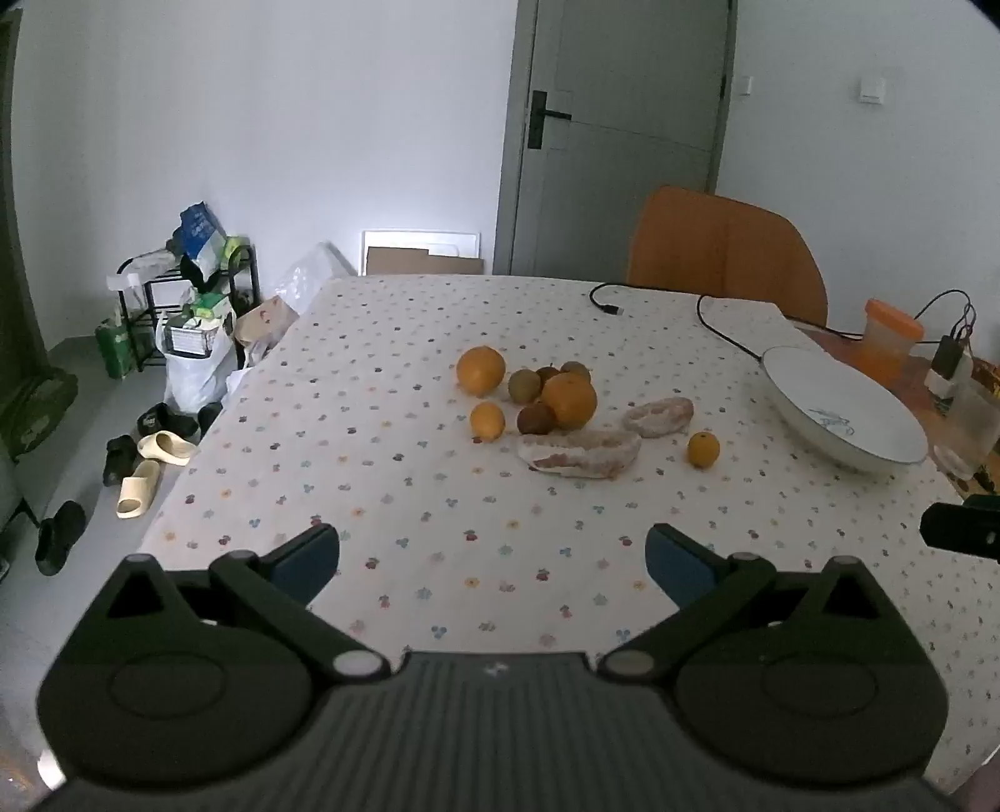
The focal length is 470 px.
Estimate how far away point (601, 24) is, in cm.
123.0
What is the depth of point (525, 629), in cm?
20.4
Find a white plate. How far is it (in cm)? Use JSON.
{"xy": [855, 421], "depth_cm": 38.6}
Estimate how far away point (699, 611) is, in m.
0.071
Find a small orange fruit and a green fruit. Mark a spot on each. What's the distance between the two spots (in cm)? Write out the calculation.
Small orange fruit: at (567, 393), depth ≈ 32.6 cm
Green fruit: at (525, 385), depth ≈ 35.6 cm
Offset in the image plane ≈ 2.9 cm
Depth offset = 35.6 − 32.6 = 3.0 cm
Total distance = √(offset in the image plane² + depth offset²) = √(2.9² + 3.0²) = 4.2 cm
